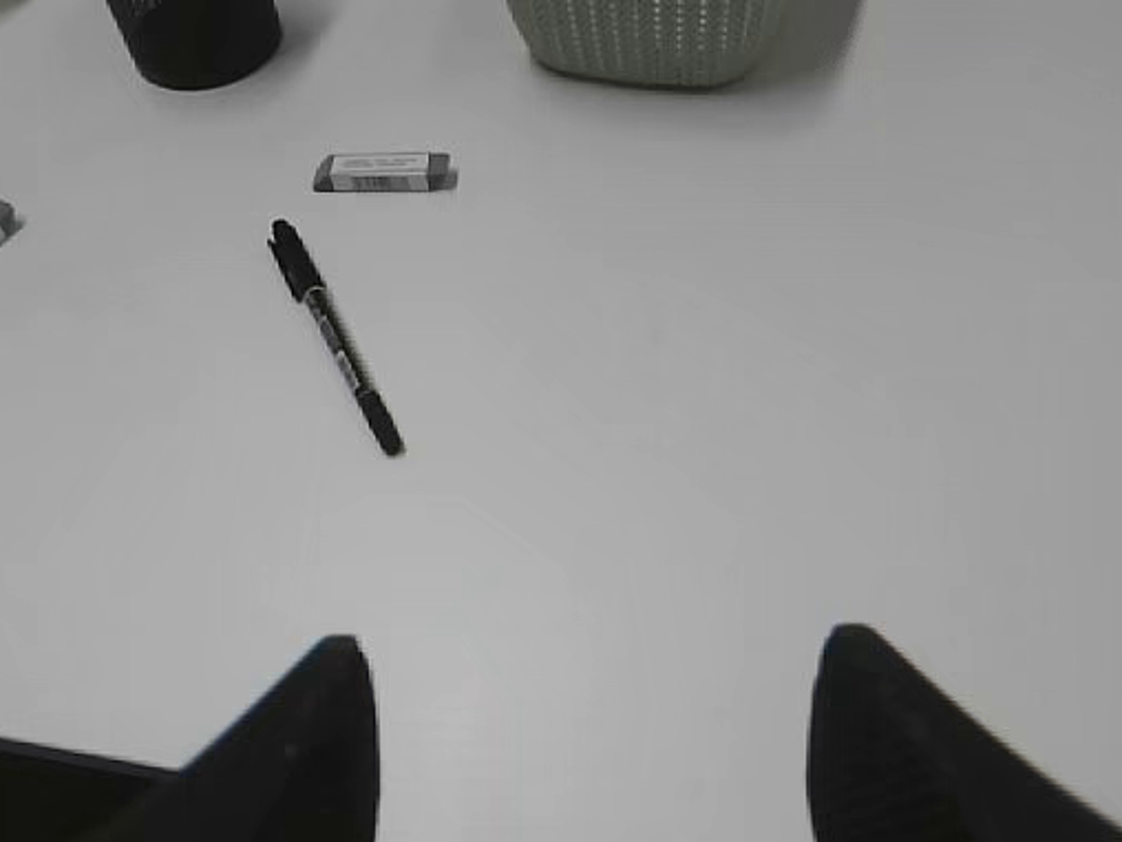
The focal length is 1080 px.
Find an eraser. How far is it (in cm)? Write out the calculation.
Location: (385, 169)
Edges: (316, 171), (453, 171)
Span in pixels = 453 - 316 = 137 px
True span: about 6.3 cm
Distance from the camera = focal length * true span / span in pixels = 1080 * 6.3 / 137 = 49.7 cm
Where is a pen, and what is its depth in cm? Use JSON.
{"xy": [336, 339], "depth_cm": 43.9}
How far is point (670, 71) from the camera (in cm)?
51.4
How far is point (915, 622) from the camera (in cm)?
36.5
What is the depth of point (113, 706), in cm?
36.4
